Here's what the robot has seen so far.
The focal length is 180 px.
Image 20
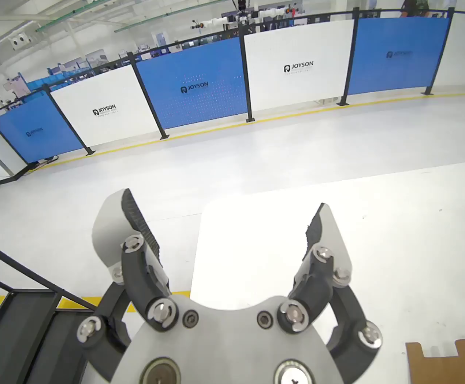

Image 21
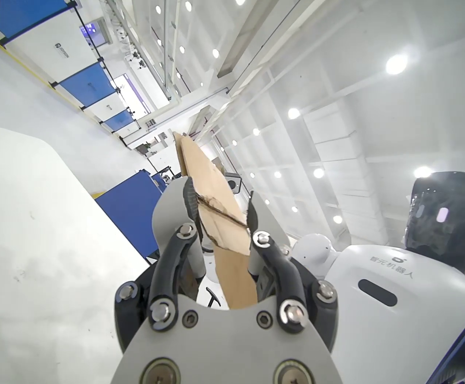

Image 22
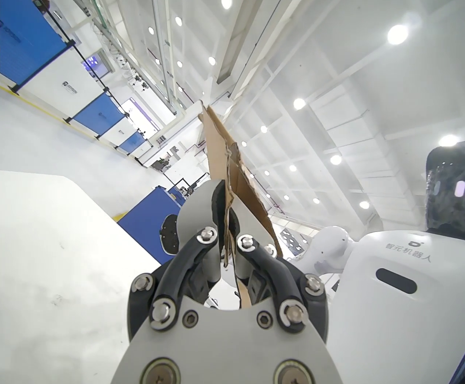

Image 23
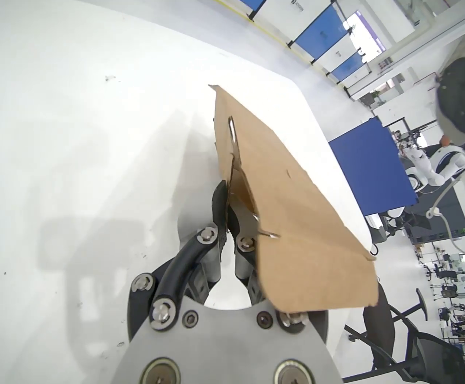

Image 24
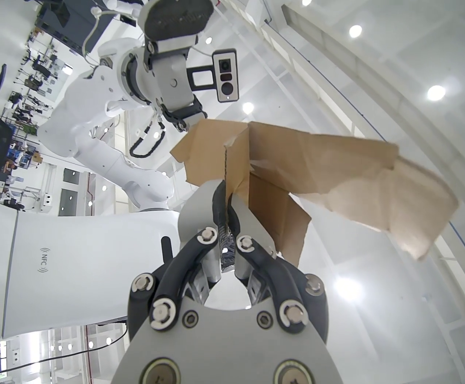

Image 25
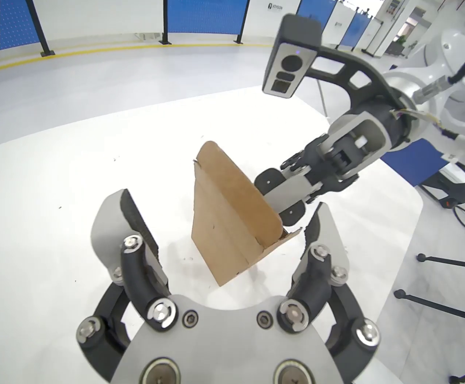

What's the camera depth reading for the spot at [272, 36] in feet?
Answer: 10.9 ft.
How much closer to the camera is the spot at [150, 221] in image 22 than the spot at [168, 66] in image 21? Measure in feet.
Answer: 14.8 ft.
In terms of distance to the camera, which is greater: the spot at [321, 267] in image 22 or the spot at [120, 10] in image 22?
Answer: The spot at [120, 10] in image 22.
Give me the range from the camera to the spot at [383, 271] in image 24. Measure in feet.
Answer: 12.9 ft.
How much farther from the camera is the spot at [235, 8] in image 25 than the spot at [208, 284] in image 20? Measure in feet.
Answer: 7.4 ft.
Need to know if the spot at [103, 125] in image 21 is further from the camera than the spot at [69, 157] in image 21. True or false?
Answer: True.
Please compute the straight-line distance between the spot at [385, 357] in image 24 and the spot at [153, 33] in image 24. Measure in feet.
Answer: 21.2 ft.
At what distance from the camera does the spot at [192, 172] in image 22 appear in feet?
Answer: 21.6 ft.
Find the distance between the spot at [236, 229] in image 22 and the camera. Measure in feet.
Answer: 0.3 ft.
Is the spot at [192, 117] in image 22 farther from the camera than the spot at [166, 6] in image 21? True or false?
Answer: True.
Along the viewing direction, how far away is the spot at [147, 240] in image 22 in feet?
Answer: 4.7 ft.
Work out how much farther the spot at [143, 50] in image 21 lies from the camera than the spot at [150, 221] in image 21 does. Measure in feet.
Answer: 14.8 ft.
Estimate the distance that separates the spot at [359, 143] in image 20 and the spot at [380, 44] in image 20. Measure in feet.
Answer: 4.2 ft.
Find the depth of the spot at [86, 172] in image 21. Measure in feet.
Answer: 7.9 ft.
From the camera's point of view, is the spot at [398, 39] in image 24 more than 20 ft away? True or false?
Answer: False.
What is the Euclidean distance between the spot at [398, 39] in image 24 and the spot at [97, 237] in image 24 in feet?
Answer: 18.4 ft.
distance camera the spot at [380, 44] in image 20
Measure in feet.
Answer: 6.2 ft.
